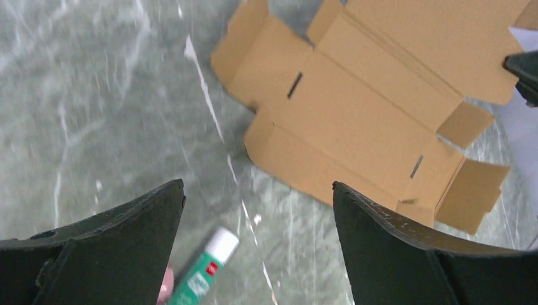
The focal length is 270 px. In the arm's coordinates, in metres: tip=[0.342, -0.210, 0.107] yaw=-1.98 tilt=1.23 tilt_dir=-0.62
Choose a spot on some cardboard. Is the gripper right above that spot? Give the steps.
Cardboard: pixel (353, 98)
Where the gripper would land: (205, 202)
Error right in the image ≈ 0.143 m
Error up in the image ≈ 0.115 m
Image right, in the arm's axes = (cos(yaw), sin(yaw)) = (cos(-1.98), sin(-1.98)) = (-0.398, -0.917)
Image up, in the arm's axes = (-sin(yaw), cos(yaw)) = (0.917, -0.398)
Move = error right × image right + error up × image up = 0.143 × (-0.398, -0.917) + 0.115 × (0.917, -0.398) = (0.049, -0.177) m
Goal = tip + move = (0.342, -0.210) + (0.049, -0.177) = (0.391, -0.387) m
Distance to move = √(0.049² + (-0.177)²) = 0.184 m
Lined up (within 0.02 m)? 0.184 ≥ 0.02, so no
